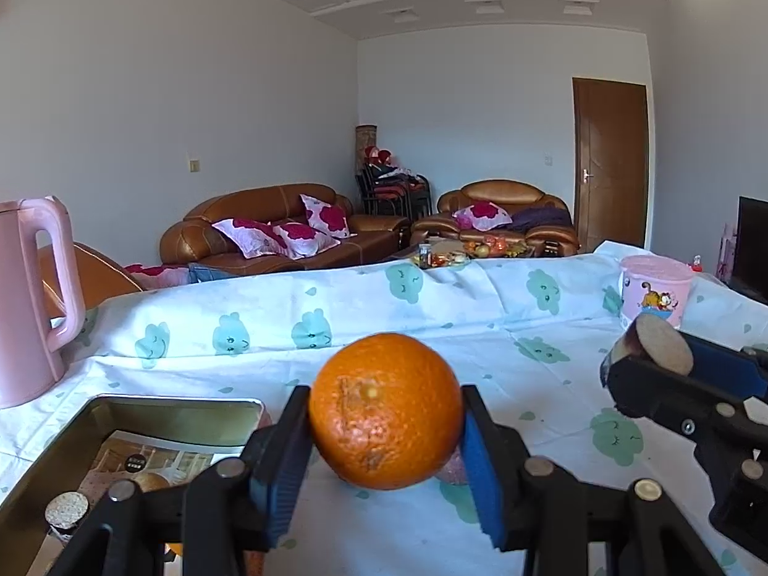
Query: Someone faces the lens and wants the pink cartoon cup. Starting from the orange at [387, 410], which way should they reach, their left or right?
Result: left
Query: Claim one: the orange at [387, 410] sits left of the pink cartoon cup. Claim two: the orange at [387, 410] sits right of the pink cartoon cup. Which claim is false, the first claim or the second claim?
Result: the second claim
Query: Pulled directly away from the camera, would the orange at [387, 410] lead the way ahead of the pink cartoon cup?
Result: no
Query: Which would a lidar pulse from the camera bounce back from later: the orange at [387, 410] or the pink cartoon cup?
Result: the pink cartoon cup
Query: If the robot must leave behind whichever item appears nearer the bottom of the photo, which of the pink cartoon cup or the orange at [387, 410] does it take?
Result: the pink cartoon cup
